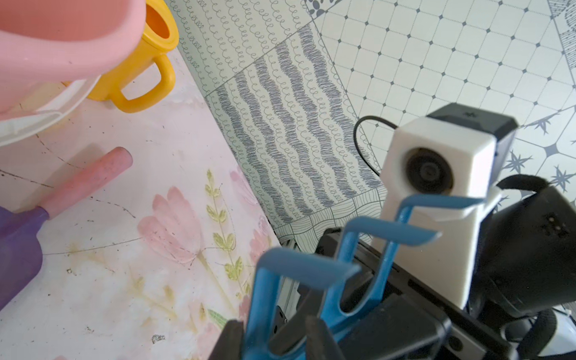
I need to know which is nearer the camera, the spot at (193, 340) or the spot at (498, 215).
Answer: The spot at (498, 215)
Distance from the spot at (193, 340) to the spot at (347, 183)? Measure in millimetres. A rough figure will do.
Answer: 433mm
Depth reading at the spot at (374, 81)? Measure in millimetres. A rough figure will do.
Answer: 570mm
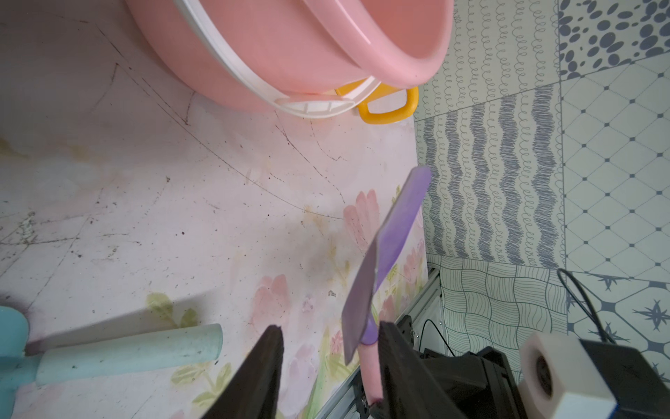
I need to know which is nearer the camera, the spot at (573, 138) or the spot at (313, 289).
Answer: The spot at (313, 289)
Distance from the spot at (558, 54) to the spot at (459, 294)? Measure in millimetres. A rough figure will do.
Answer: 543mm
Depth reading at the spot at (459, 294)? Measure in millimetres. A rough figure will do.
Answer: 646mm
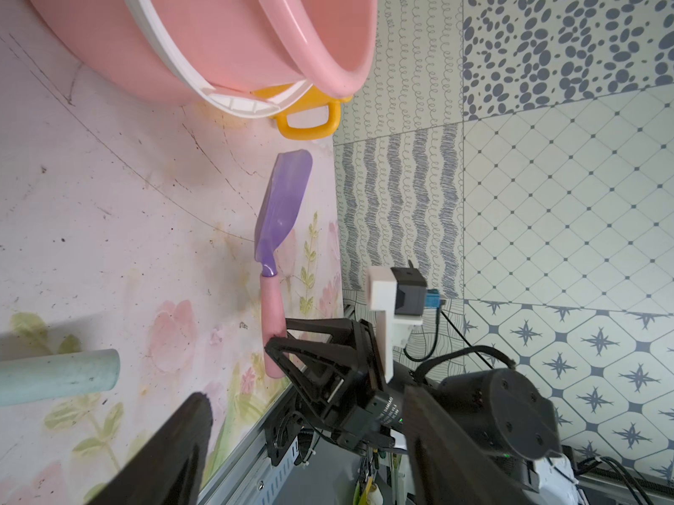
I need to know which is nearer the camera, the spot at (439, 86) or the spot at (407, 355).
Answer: The spot at (439, 86)
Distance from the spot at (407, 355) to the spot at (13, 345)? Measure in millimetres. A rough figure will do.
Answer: 717mm
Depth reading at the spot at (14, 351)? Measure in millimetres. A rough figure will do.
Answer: 155mm
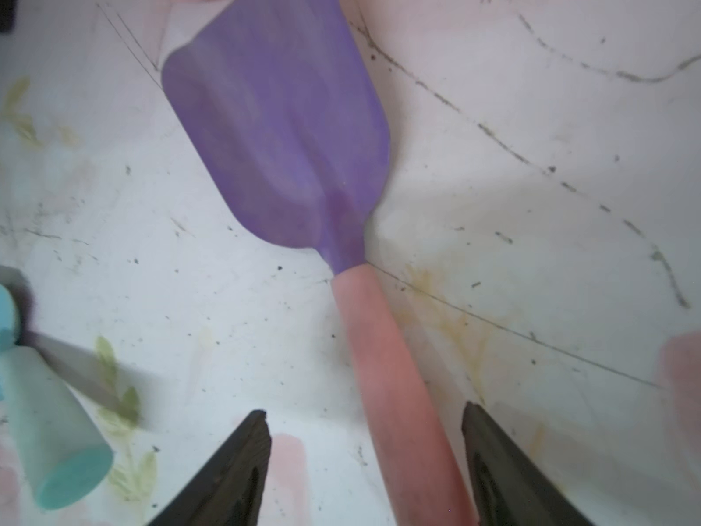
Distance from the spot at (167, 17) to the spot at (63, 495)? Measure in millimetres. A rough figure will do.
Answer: 206mm
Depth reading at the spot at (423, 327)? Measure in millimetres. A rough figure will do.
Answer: 109mm
